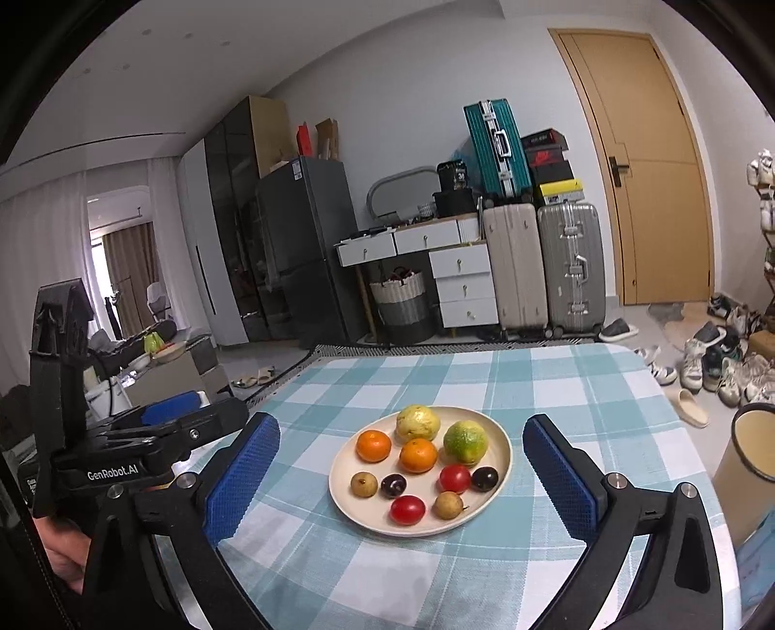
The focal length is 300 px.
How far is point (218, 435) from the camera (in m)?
0.136
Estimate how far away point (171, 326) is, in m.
1.569
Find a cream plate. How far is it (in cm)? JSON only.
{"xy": [369, 512], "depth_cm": 26.0}
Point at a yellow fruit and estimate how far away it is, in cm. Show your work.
Location: (418, 420)
Endpoints: (396, 422), (440, 422)
Span in the image = 440 - 396 = 44 px
Real span ~ 5.1 cm
Depth = focal length * real span / span in the image = 300 * 5.1 / 44 = 34.8 cm
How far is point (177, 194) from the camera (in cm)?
244.9
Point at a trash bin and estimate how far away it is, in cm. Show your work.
Location: (402, 298)
Endpoints: (379, 314), (426, 299)
Span in the image = sqrt((426 - 379)**2 + (314 - 299)**2) = 49 px
Real span ~ 32.9 cm
Depth = focal length * real span / span in the image = 300 * 32.9 / 49 = 201.4 cm
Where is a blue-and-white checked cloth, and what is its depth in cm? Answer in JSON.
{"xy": [310, 569], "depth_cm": 20.0}
